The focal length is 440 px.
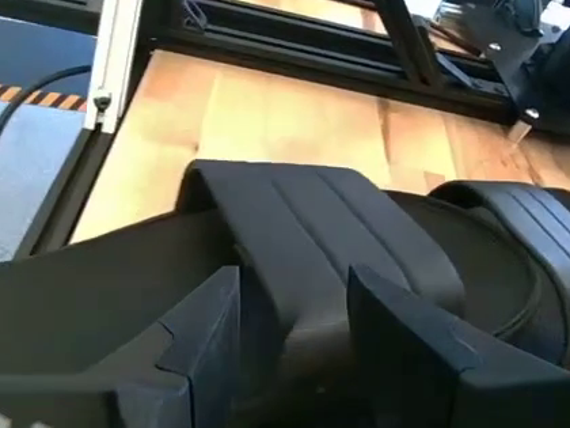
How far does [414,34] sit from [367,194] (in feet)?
0.706

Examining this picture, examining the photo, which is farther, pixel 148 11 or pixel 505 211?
pixel 148 11

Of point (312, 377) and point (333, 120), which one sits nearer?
point (312, 377)

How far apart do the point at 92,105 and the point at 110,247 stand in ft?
0.481

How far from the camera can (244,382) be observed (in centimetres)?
12.8

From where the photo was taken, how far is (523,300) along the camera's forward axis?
0.555 ft

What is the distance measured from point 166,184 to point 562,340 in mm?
201

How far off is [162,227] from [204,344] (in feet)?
0.360

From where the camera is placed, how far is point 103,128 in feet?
0.873

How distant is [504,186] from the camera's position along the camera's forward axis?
212 mm

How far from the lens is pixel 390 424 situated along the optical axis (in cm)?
8.3

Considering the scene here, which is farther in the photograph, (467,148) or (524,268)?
(467,148)

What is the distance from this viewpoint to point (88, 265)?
5.95 inches

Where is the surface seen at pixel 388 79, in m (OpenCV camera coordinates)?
(0.083, -0.108, 0.358)

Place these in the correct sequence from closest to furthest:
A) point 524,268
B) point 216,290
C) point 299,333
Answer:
point 216,290
point 299,333
point 524,268

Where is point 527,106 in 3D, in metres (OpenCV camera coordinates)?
(0.197, -0.088, 0.370)

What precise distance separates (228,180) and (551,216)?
0.146 m

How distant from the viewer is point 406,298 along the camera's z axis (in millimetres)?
86

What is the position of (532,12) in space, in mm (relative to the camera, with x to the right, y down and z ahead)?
(255, -207, 465)

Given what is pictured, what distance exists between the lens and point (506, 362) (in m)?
0.063

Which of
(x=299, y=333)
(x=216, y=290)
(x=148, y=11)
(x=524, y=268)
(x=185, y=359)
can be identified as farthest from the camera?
(x=148, y=11)

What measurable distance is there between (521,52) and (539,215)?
30.5 cm

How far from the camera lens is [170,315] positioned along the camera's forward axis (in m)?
0.076
